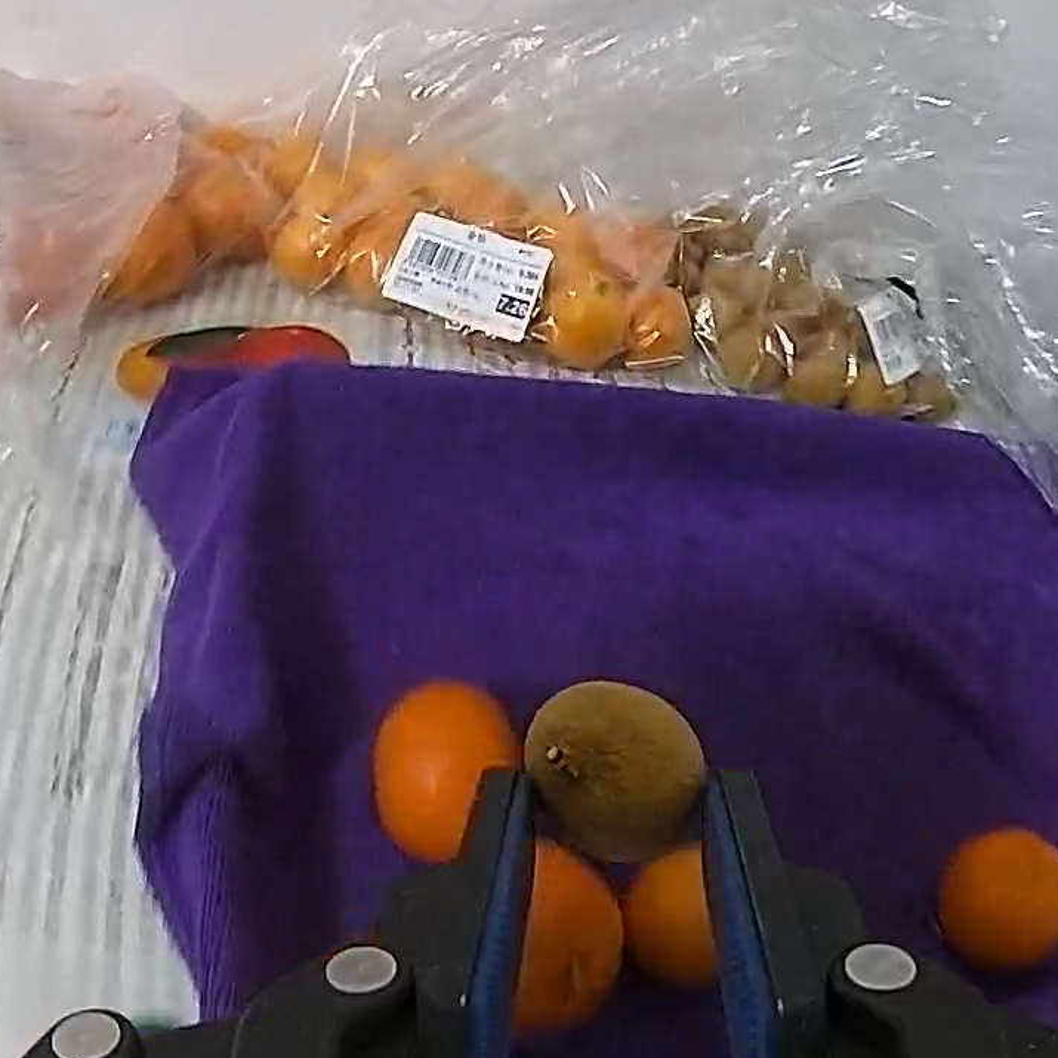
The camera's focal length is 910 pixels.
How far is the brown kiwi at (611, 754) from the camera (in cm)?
12.0
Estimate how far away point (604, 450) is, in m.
0.289
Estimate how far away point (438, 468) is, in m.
0.269
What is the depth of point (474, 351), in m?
0.333
